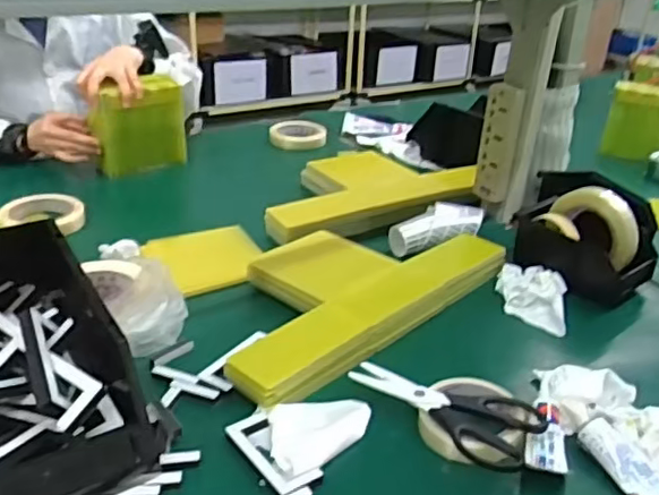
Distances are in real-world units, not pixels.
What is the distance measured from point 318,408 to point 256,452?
0.241 feet

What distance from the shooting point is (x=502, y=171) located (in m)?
0.989

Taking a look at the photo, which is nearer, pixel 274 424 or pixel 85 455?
pixel 85 455

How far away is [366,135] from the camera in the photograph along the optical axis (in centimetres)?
136.3

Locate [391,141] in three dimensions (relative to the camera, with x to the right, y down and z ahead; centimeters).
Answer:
(12.3, -21.0, 131.9)

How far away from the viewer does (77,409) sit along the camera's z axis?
0.510 m

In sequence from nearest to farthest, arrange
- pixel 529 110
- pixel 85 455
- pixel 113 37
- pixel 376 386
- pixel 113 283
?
pixel 85 455 < pixel 376 386 < pixel 113 283 < pixel 529 110 < pixel 113 37

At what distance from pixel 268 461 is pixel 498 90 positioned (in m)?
0.637

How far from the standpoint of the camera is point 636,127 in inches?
52.79

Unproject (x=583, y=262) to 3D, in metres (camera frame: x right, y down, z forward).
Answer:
(0.336, 0.019, 0.859)

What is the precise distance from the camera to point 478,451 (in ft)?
1.863

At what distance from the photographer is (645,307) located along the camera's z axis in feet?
2.837

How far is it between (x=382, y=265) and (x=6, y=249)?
1.343ft

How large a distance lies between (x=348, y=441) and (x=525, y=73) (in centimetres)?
59.9

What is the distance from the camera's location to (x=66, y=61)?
123.1cm

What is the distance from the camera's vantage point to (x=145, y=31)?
1197 mm

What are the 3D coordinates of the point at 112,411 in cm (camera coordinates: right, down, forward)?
(-17.3, 13.2, 53.9)

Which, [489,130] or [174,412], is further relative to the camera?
[489,130]

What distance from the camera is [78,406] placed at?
1.669 feet

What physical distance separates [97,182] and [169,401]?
67.4 cm

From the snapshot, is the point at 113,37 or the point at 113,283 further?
the point at 113,37

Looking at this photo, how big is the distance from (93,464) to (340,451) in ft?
0.673

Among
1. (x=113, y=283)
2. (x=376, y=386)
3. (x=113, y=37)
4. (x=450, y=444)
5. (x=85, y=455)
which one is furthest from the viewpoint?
(x=113, y=37)
